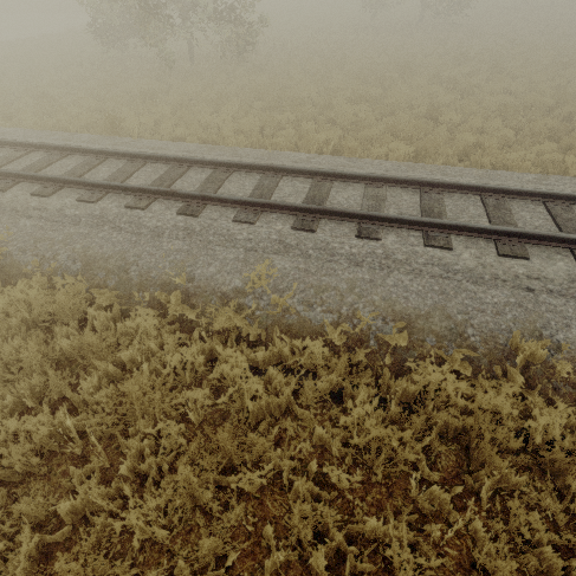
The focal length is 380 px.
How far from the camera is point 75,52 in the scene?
20630 mm

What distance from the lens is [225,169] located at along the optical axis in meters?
8.16

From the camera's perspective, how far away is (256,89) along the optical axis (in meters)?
13.8

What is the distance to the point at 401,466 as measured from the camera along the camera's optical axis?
391 cm

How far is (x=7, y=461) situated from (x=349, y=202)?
20.4 ft

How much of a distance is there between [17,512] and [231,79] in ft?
56.2

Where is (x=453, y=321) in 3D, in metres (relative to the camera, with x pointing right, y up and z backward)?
(2.19, -0.43, -5.15)

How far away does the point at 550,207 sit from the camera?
22.8 feet

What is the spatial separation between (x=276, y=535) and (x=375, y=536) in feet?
3.05

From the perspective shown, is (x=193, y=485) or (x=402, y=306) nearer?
(x=193, y=485)

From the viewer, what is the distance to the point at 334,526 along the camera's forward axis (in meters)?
3.60

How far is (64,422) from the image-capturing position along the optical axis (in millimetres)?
4264

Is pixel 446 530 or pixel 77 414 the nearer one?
pixel 446 530

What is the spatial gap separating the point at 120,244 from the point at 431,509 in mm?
5767

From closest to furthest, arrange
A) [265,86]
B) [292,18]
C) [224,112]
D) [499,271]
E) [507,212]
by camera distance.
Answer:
[499,271] → [507,212] → [224,112] → [265,86] → [292,18]

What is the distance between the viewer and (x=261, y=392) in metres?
4.17

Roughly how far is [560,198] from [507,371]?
415 cm

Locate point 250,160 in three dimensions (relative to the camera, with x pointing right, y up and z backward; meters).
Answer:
(-0.90, 3.01, -8.75)

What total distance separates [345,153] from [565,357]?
640cm

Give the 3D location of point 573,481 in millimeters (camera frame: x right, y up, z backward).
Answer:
(2801, -1902, -3918)

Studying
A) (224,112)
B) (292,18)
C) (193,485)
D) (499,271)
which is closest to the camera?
(193,485)

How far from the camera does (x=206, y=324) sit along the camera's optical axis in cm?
551
